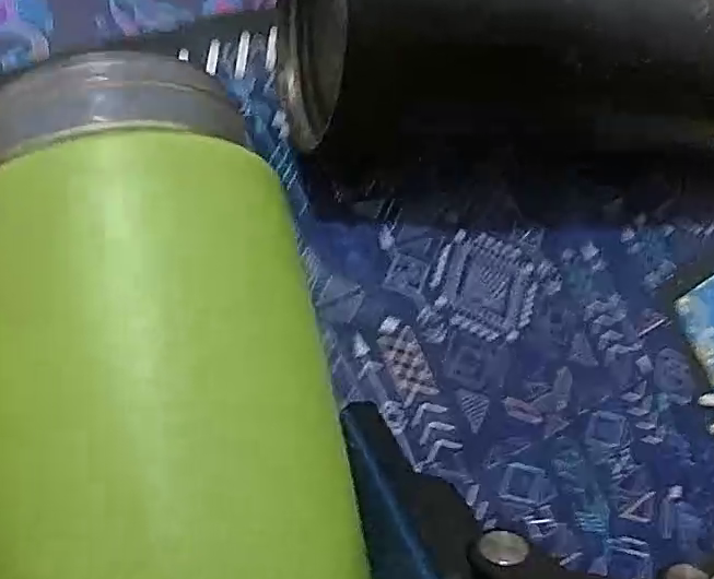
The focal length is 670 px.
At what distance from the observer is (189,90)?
3.97 inches

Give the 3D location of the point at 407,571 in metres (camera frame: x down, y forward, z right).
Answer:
(0.037, 0.084, 0.008)

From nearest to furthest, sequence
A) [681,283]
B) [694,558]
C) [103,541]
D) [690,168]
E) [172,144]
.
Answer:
[103,541] → [172,144] → [694,558] → [681,283] → [690,168]

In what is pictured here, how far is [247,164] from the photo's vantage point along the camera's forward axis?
10.1cm

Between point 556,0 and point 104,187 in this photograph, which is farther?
point 556,0

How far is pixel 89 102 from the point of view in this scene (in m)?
0.089

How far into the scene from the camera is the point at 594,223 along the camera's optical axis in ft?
0.682

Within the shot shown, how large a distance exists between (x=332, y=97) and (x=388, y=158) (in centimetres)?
4.7

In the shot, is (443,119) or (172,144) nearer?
(172,144)

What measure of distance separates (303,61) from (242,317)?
108 mm

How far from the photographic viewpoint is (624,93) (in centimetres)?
16.8

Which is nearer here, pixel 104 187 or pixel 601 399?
pixel 104 187

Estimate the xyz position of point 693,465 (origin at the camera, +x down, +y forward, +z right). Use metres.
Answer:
(0.053, 0.184, 0.107)

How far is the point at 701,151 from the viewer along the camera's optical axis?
206 millimetres

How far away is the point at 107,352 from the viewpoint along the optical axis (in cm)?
7.6

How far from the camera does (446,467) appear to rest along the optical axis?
6.20 inches

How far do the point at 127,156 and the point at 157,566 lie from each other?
2.09 inches

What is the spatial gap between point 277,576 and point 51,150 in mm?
64

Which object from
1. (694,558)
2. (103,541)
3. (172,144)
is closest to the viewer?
(103,541)

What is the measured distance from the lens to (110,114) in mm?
89

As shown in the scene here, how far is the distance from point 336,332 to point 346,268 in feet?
0.058

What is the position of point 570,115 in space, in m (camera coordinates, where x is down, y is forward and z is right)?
(-0.043, 0.167, 0.058)

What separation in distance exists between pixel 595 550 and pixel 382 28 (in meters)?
0.138
